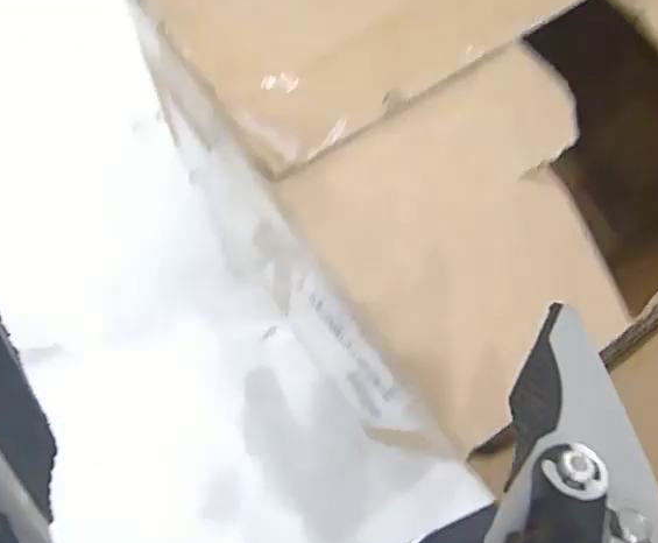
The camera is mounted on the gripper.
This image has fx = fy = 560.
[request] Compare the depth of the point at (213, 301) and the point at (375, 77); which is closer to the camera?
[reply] point at (375, 77)
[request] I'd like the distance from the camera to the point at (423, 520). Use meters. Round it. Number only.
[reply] 0.34
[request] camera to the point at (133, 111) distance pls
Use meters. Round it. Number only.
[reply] 0.37
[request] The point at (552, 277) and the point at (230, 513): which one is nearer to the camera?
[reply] point at (552, 277)
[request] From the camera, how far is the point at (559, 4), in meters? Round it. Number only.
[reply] 0.24
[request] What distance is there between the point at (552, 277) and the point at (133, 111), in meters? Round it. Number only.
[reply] 0.29
